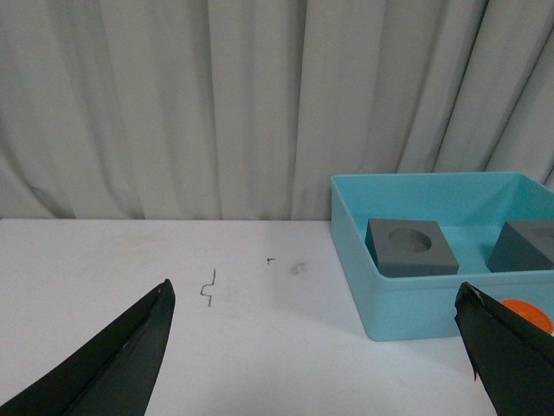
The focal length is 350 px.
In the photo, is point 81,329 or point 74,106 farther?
point 74,106

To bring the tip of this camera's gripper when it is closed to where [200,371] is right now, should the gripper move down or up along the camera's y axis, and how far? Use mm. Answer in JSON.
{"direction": "down", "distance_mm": 145}

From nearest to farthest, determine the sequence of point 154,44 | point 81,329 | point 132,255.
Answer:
point 81,329 → point 154,44 → point 132,255

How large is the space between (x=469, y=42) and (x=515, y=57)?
6.3 centimetres

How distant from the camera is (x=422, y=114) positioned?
0.492 m

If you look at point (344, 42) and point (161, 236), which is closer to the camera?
point (344, 42)

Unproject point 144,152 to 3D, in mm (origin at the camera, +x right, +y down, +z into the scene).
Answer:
(-198, -91, 519)

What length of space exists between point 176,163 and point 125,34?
0.187 meters

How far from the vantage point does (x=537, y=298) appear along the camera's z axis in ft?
1.190

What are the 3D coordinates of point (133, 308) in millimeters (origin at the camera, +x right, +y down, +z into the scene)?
(-35, 24, 85)

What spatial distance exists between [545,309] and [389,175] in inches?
10.16

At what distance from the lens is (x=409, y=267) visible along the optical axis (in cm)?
38.1

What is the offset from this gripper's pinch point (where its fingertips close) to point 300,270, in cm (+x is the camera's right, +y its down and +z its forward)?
(2.6, 6.1, 39.6)

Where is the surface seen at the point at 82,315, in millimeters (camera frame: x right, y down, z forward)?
(-242, 127, 427)

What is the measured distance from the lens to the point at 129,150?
20.36 inches

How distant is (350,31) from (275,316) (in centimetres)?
36.3

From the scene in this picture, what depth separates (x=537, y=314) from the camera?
32.5cm

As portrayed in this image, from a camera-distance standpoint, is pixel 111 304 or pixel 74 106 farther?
pixel 74 106

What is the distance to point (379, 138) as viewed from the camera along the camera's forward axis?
526mm

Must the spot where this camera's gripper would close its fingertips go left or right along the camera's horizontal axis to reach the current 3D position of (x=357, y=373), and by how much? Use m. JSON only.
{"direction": "right", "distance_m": 0.076}

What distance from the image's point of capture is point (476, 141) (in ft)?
1.715

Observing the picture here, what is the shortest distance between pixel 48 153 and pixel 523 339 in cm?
62.6

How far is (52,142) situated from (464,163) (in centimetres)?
63.1

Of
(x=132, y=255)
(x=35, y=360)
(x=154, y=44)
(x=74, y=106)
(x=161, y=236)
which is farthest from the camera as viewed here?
(x=161, y=236)

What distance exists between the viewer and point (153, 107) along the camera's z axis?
0.476m

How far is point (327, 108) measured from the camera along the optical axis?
477 millimetres

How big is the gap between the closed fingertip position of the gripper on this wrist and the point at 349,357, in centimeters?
31.5
